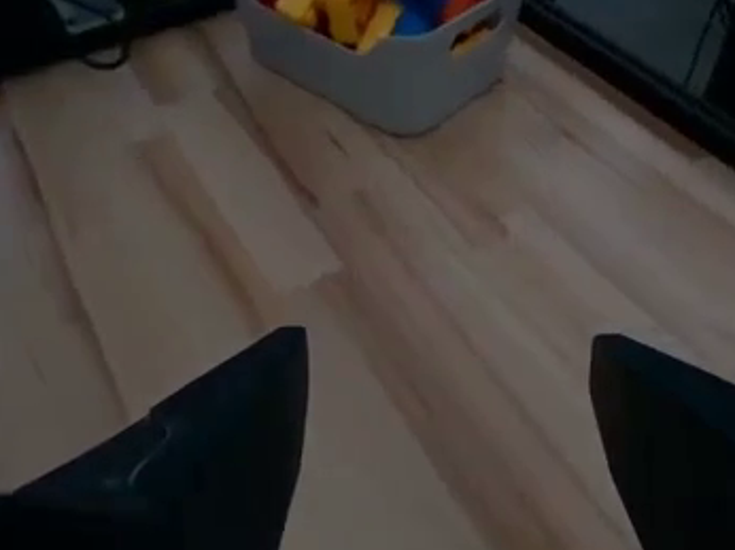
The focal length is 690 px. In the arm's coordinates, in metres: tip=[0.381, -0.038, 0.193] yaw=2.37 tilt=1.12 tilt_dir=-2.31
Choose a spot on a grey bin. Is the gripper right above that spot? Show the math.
Grey bin: at (402, 86)
Going straight down, the gripper lands: below the picture
Offset right in the picture ≈ -0.015 m
Offset up in the picture ≈ 0.309 m
Picture right, in the arm's axes = (cos(yaw), sin(yaw)) = (cos(2.37), sin(2.37)) = (-0.717, 0.697)
Picture up, in the arm's axes = (-sin(yaw), cos(yaw)) = (-0.697, -0.717)
Move = offset right · picture right + offset up · picture up = -0.015 · (-0.717, 0.697) + 0.309 · (-0.697, -0.717) = (-0.205, -0.232) m
New position = tip + move = (0.381, -0.038) + (-0.205, -0.232) = (0.176, -0.270) m
Length of the move = √((-0.205)² + (-0.232)²) = 0.310 m
Lined up (within 0.02 m)? 0.310 ≥ 0.02, so no
